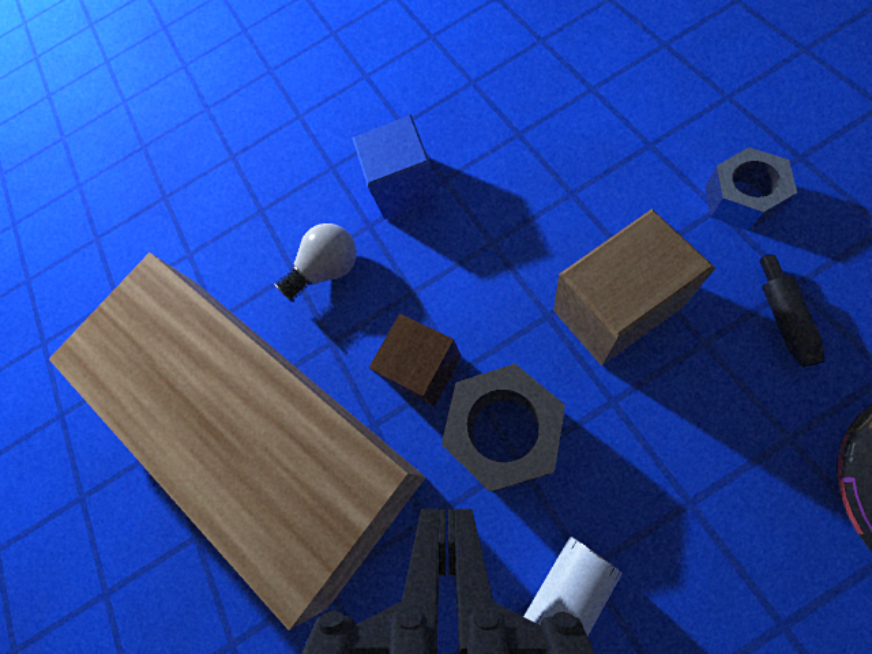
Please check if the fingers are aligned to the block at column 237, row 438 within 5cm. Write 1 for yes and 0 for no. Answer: 0
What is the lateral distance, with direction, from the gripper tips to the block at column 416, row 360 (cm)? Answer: Left by 1cm
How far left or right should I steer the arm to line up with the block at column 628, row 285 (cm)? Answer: Right by 6cm
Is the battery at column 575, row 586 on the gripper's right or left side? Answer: Right
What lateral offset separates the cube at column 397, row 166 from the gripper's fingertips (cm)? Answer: Left by 2cm
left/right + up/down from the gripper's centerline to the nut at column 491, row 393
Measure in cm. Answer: Right by 2cm and up by 4cm
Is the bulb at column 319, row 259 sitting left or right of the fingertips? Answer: Left
